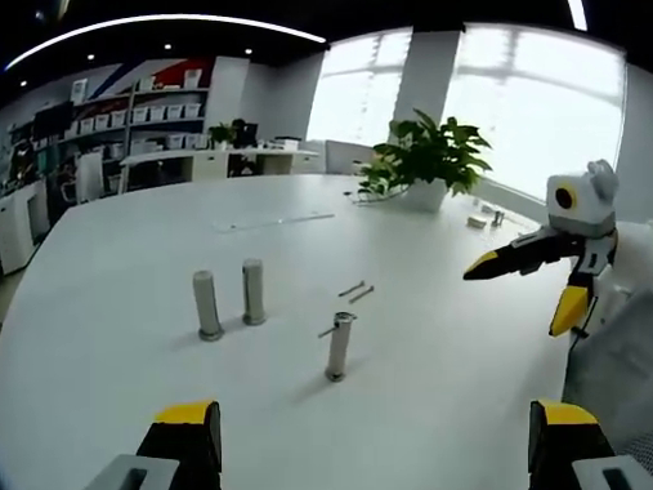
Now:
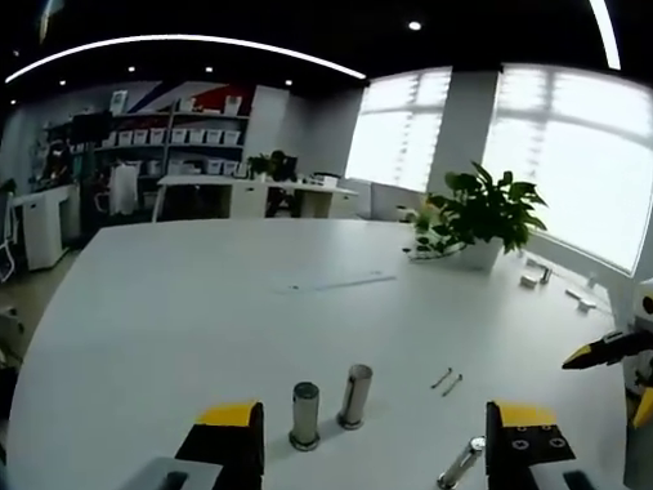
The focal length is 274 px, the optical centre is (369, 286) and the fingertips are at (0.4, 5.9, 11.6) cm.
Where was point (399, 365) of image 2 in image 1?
[314, 279]
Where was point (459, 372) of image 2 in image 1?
[371, 284]
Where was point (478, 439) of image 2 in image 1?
[345, 314]
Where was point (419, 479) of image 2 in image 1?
[301, 368]
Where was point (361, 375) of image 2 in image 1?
[252, 266]
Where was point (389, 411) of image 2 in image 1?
[293, 313]
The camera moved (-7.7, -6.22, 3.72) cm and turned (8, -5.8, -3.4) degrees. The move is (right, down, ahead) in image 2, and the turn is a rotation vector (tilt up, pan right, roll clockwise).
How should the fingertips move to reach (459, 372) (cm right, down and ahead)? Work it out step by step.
In image 1: (371, 284)
Lens distortion: too large to triangulate
Depth ≈ 34.1 cm
Right of the camera ≈ 12.0 cm
Down from the camera ≈ 11.5 cm
Offset = (right, down, depth) − fingertips = (12.0, 11.5, 34.1) − (0.4, 5.9, 11.6) = (11.6, 5.6, 22.5) cm
Between the fingers? no
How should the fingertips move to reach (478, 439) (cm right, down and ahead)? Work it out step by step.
In image 1: (345, 314)
Lens distortion: too large to triangulate
Depth ≈ 16.3 cm
Right of the camera ≈ 7.8 cm
Down from the camera ≈ 11.0 cm
Offset = (right, down, depth) − fingertips = (7.8, 11.0, 16.3) − (0.4, 5.9, 11.6) = (7.4, 5.1, 4.7) cm
Between the fingers? no
